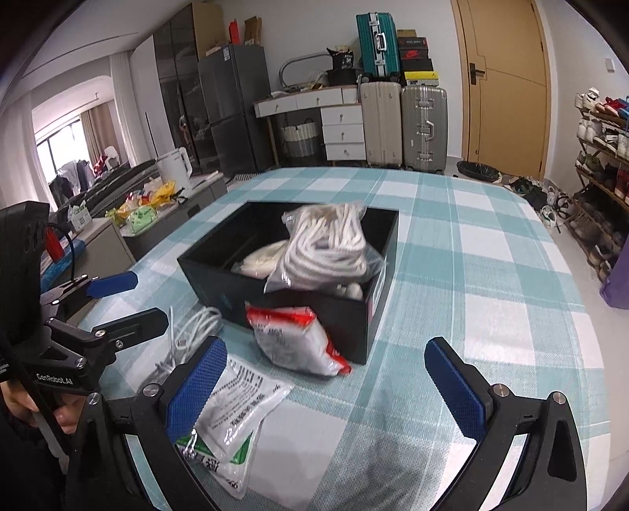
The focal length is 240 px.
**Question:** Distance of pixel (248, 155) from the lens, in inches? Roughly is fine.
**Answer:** 82 inches.

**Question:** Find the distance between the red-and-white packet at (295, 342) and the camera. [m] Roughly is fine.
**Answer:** 0.14 meters.

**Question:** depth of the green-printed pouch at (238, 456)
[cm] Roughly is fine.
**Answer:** 12 centimeters.

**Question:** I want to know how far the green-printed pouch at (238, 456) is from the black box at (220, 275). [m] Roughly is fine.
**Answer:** 0.13 meters.

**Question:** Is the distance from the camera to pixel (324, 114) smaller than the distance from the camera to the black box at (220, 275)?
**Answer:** No.

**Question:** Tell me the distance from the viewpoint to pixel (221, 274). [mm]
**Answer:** 170 millimeters.

